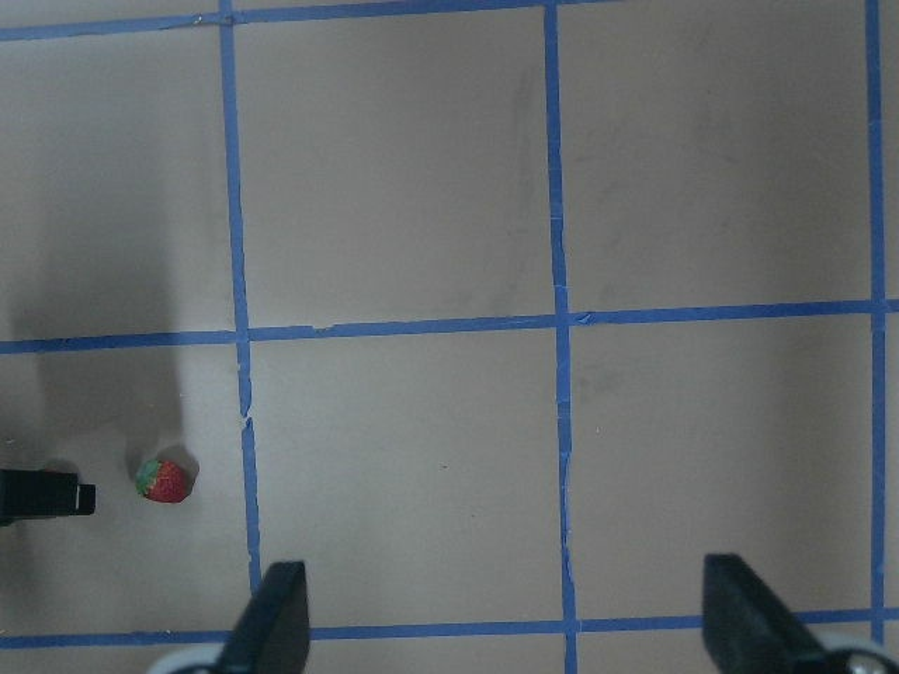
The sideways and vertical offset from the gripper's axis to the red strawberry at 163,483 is 22.5 centimeters to the left and 8.0 centimeters down.
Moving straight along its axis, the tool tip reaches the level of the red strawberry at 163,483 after 30.6 centimeters.
